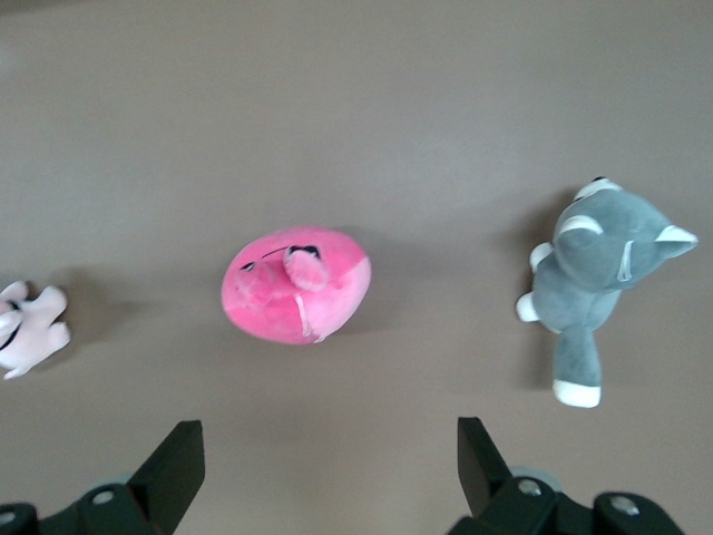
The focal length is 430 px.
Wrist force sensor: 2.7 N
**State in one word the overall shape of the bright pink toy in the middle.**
Oval

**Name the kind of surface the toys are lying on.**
A plain, smooth greyish-beige surface

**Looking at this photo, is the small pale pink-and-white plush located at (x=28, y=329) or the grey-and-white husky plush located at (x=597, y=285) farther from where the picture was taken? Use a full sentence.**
As for the small pale pink-and-white plush located at (x=28, y=329) and the grey-and-white husky plush located at (x=597, y=285), the farther away is the small pale pink-and-white plush.

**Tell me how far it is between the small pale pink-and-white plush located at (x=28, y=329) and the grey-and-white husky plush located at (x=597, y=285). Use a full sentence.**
The distance separating the small pale pink-and-white plush located at (x=28, y=329) and the grey-and-white husky plush located at (x=597, y=285) is roughly 737mm.

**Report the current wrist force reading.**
The wrist force sensor reads 2.7 N.

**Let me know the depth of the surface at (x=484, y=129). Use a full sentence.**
The surface at (x=484, y=129) sits 590mm from the camera.

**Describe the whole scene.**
Three soft toys are spread out across a plain greyish-beige surface: a pale one cut off by the left edge, a bright pink rounded one near the middle, and a grey-and-white animal with a tail on the right. Two black gripper fingers reach in from the bottom of the view, and neither is holding anything.

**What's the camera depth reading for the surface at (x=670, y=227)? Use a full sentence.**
The camera sees the surface at (x=670, y=227) at a depth of 454mm.

